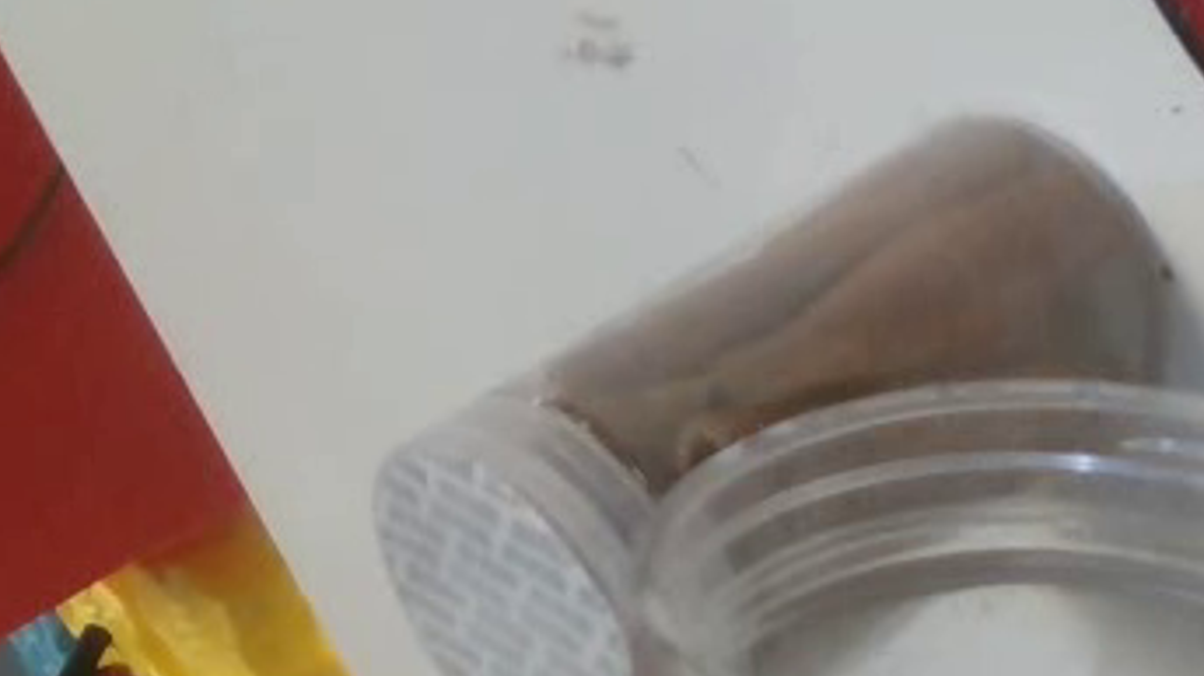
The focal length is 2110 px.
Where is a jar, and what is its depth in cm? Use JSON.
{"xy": [981, 257], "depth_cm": 32.6}
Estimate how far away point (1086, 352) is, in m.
0.334
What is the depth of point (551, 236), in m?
0.468
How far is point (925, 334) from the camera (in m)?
0.321
